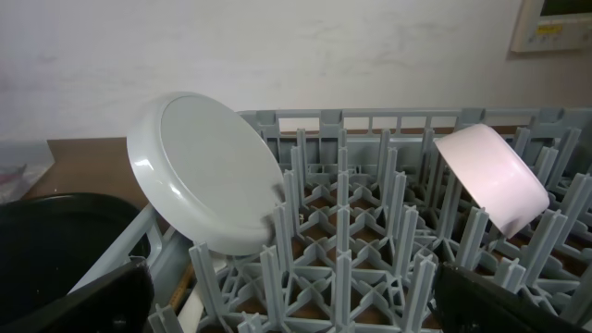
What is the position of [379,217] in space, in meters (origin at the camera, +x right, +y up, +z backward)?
(0.105, -0.063, -0.363)

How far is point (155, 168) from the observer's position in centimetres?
21.4

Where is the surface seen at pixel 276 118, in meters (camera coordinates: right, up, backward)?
(-0.025, 0.068, -0.438)

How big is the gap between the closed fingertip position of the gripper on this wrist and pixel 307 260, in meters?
0.217

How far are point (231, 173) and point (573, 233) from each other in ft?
1.166

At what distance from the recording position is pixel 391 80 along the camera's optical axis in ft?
1.904

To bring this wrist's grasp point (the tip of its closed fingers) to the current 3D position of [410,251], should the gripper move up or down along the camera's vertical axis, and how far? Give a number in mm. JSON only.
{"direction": "down", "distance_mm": 38}

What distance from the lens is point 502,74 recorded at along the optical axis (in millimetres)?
563

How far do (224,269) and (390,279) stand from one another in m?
0.154

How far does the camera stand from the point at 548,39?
1.628 feet

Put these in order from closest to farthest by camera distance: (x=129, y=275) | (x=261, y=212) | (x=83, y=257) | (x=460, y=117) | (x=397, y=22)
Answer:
(x=129, y=275) < (x=261, y=212) < (x=83, y=257) < (x=460, y=117) < (x=397, y=22)

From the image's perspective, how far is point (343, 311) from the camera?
0.219 metres

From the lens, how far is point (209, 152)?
27.4cm

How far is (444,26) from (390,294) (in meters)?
0.488

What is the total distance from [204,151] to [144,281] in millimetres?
189

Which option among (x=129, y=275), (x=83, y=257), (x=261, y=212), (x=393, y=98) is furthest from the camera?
(x=393, y=98)

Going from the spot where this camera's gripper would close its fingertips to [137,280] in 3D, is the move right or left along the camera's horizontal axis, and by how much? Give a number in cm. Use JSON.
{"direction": "left", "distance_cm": 4.5}

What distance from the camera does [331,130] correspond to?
425mm

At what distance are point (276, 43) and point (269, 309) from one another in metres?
0.474

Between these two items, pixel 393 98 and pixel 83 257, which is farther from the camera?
pixel 393 98

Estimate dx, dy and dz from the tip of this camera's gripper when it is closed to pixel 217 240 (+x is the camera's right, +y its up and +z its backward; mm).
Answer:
(-59, -24, -139)

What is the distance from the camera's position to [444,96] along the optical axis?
1.935 feet

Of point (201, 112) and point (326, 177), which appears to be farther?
point (326, 177)

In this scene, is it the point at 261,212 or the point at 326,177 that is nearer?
the point at 261,212

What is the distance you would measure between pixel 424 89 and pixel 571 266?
0.393 meters

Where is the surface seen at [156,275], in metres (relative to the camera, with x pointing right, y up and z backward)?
(-0.115, -0.092, -0.251)

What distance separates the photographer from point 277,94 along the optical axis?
1.983 feet
